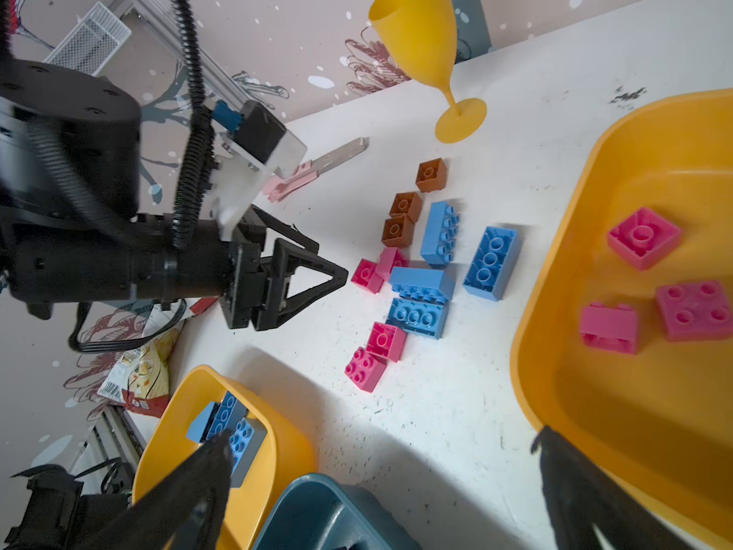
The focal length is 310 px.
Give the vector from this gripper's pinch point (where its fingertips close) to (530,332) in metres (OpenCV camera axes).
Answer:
(0.108, -0.012, 0.111)

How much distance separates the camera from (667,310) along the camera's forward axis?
19.3 cm

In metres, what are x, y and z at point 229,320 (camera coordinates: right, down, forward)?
(-0.102, 0.032, 0.239)

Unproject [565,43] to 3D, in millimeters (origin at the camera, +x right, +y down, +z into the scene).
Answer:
(253, -275, 370)

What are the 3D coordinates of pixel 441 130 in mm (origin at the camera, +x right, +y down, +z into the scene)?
(110, -195, 436)

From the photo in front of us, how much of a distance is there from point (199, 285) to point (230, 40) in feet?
2.25

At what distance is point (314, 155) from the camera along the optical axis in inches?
25.38

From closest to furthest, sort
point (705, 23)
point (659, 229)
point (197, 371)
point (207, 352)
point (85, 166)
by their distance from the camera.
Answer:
point (85, 166)
point (659, 229)
point (705, 23)
point (197, 371)
point (207, 352)

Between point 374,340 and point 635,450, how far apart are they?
8.75 inches

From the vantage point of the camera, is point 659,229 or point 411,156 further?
point 411,156

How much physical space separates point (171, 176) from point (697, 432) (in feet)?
3.06

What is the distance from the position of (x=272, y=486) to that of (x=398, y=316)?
0.18m

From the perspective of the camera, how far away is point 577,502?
0.07 meters

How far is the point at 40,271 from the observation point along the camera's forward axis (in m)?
0.18

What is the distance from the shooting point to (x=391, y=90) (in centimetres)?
57.6

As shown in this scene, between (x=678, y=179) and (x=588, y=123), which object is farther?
(x=588, y=123)

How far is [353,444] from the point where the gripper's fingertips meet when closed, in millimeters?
250

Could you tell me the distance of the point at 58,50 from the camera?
57.7cm

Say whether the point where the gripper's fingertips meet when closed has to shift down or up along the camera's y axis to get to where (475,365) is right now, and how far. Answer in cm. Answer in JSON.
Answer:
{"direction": "down", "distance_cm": 2.9}

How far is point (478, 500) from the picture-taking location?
234mm

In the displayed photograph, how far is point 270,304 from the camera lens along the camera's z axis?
241mm

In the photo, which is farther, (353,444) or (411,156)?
(411,156)

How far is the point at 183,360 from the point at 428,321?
1.645 ft

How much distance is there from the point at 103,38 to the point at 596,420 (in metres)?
0.92

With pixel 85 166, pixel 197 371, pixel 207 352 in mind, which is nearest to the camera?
pixel 85 166

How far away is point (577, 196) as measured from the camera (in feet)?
0.71

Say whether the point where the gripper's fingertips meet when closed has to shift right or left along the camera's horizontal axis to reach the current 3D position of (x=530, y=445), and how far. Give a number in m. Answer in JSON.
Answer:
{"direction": "right", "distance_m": 0.119}
